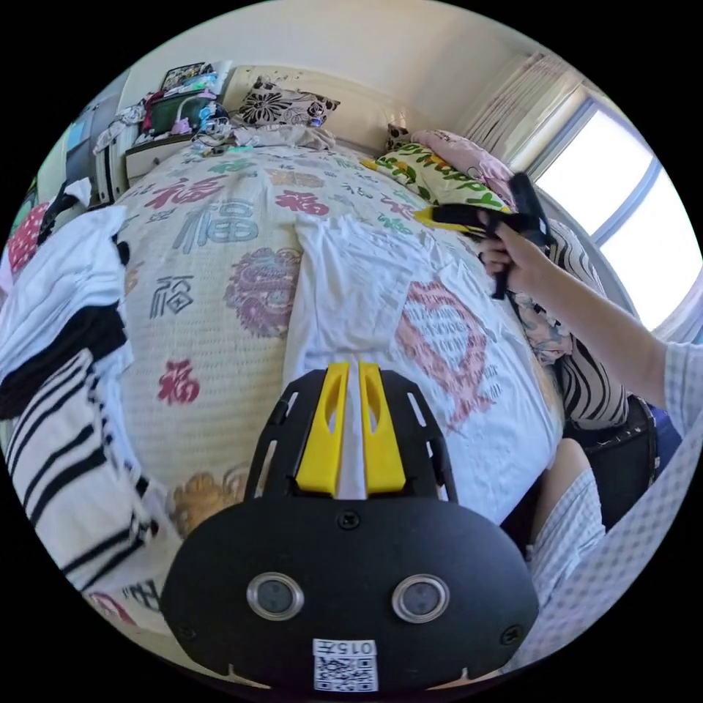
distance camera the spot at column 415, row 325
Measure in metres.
0.287 metres.
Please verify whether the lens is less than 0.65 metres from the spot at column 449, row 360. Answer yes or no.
Yes.
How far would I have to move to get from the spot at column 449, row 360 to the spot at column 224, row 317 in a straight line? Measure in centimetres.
29.4 centimetres.
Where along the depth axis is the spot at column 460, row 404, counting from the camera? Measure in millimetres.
257 millimetres.
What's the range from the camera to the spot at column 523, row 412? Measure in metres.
0.312 metres.
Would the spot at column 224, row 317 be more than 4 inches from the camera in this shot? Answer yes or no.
Yes.
